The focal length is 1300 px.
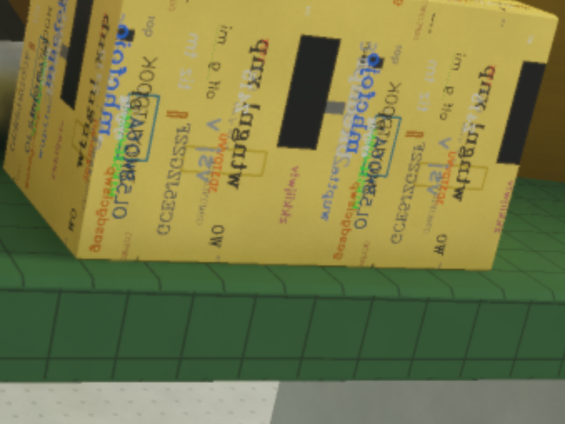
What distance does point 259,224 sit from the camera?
0.34 metres

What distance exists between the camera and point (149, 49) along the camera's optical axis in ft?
1.01

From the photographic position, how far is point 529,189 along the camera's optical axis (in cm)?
48.6

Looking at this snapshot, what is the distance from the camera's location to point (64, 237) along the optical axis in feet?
1.07

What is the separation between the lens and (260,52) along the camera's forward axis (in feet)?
1.05

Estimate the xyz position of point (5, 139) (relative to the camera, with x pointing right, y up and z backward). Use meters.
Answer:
(-0.081, 0.021, -0.379)

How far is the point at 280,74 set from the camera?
1.068 ft

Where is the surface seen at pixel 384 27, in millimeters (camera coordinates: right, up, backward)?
(26, 47, -334)

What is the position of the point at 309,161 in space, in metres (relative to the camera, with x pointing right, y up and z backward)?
(0.007, 0.013, -0.339)

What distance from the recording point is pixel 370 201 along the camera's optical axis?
352 mm

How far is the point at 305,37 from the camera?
1.066 ft

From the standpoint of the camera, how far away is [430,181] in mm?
359
